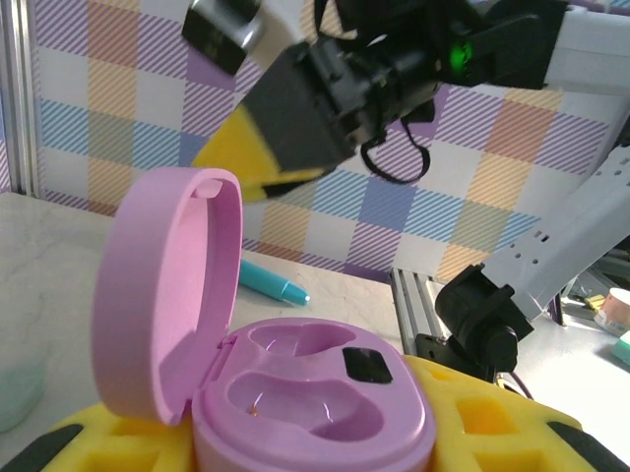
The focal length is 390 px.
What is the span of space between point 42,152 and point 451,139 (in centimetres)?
76.3

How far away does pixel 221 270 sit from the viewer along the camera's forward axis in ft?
0.323

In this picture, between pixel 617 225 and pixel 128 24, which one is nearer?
pixel 617 225

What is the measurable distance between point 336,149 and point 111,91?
0.656 meters

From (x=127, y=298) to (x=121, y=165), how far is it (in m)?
0.778

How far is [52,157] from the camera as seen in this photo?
743mm

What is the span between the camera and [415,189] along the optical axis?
69.6cm

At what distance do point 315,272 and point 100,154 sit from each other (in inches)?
18.41

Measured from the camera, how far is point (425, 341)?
53.0 cm

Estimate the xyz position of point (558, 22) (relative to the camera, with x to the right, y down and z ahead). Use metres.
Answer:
(0.164, -0.142, 0.252)

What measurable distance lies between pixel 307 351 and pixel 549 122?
27.85 inches

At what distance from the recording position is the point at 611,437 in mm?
454

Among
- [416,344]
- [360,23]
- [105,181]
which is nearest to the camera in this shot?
[360,23]

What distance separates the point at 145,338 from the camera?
49mm

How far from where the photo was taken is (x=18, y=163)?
2.360ft

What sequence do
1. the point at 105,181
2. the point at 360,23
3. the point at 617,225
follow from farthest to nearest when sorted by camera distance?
1. the point at 105,181
2. the point at 617,225
3. the point at 360,23

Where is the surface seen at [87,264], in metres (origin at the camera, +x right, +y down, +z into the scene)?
(-0.313, 0.038, 0.540)

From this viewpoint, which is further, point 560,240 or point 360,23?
point 560,240

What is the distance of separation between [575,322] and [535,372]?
0.240m

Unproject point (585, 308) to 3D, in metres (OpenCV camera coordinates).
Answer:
(0.556, 0.143, 0.771)

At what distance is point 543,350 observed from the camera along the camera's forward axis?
1.952 feet

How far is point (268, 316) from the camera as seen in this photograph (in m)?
0.522

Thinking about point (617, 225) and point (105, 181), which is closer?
point (617, 225)
